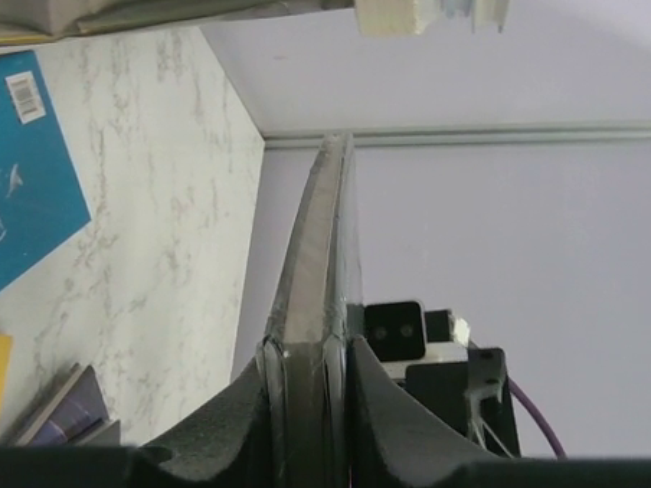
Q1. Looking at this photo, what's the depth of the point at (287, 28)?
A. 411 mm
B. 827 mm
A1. B. 827 mm

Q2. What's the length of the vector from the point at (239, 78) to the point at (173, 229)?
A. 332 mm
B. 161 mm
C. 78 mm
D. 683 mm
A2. A. 332 mm

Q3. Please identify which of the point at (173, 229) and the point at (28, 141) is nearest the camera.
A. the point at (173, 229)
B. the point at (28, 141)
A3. B. the point at (28, 141)

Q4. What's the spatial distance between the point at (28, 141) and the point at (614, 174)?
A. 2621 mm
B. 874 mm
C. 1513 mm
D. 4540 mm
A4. B. 874 mm

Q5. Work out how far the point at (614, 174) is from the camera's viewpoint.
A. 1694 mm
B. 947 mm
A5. B. 947 mm

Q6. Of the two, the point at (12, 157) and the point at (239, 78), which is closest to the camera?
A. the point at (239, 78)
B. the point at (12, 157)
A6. B. the point at (12, 157)

